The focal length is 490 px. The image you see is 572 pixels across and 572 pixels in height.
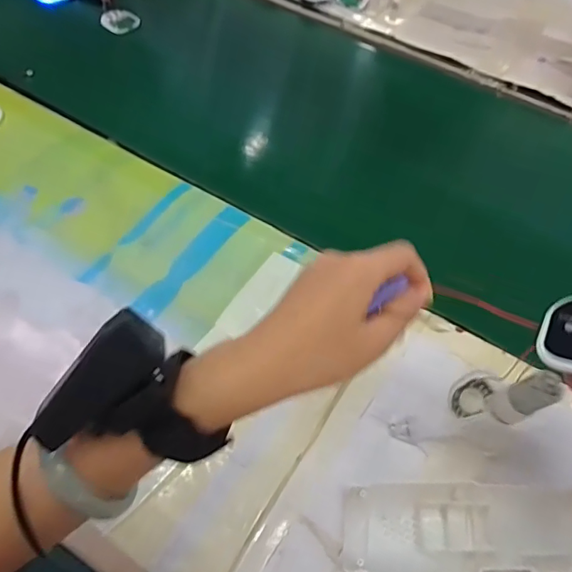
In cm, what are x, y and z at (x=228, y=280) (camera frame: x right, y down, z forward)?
(-5.7, -0.4, 51.7)

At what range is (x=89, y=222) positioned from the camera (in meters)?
0.565

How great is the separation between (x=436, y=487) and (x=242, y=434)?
0.562 feet

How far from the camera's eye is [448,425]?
0.419 m

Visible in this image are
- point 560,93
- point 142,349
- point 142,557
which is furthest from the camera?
point 560,93

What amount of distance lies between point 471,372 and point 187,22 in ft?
3.401

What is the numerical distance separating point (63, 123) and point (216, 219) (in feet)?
0.800

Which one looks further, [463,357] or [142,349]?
[463,357]

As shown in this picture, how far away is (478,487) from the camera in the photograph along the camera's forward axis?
0.374m

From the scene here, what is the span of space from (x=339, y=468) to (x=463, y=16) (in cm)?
79.3

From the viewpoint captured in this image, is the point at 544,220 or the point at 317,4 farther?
the point at 317,4

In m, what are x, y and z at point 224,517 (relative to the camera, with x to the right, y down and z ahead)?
(-0.049, 0.191, 0.400)

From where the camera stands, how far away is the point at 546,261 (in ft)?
2.272

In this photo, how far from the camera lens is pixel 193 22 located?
3.764 ft

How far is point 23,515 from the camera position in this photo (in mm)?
258

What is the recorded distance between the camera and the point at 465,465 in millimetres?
406

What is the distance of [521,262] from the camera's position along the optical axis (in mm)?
709

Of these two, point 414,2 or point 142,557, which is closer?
point 142,557

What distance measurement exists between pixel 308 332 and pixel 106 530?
267mm

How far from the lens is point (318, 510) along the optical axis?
1.300 ft

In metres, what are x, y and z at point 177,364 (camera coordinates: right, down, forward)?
(-0.059, 0.044, 0.277)

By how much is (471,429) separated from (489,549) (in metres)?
0.095

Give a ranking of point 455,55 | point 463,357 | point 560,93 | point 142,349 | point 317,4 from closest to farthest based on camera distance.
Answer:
1. point 142,349
2. point 463,357
3. point 560,93
4. point 455,55
5. point 317,4
